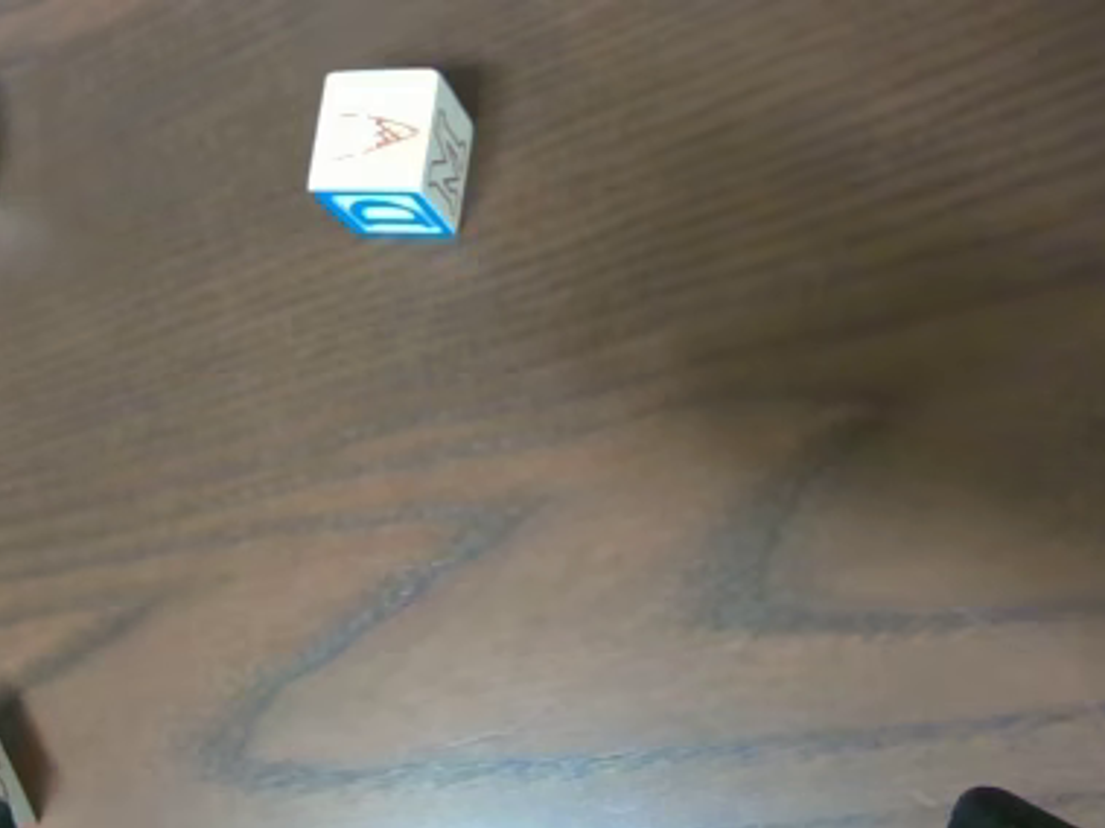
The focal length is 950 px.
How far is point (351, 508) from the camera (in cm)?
24.9
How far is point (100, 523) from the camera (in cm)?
27.4
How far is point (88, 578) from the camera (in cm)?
27.4
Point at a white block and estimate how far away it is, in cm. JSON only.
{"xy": [392, 158], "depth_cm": 22.3}
